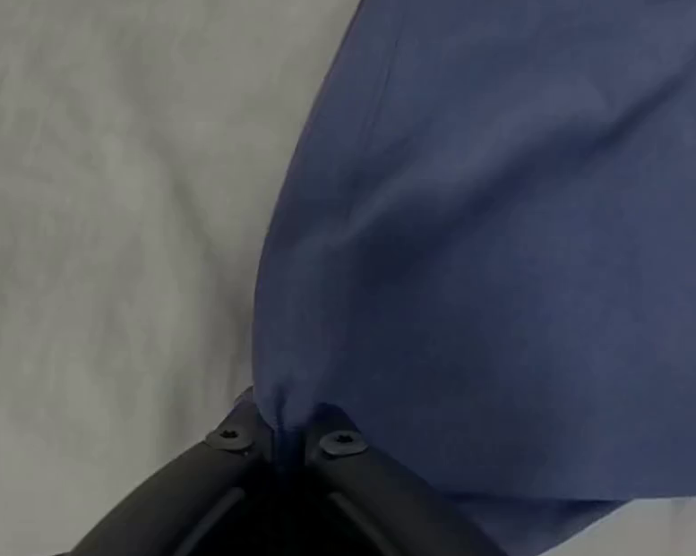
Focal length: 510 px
Can you estimate how far the spot at pixel [515, 337] is from the spot at pixel [38, 406] (cm)? Digits only.
Answer:
14.6
Roughly how far is the spot at pixel [213, 124] from the spot at pixel [650, 39] in the actual scene (cm)? Digits only.
Answer:
22.2
Figure out the depth difference between the spot at pixel [650, 39] and the closer spot at pixel [213, 124]
Measure in cm. Digits only.
Answer:
3.9
the depth at the spot at pixel [286, 248] (cm)? Digits only.
Answer:
15.6
Depth estimate for the spot at pixel [38, 406], please. Measure in cm. Digits only.
Answer:
13.3
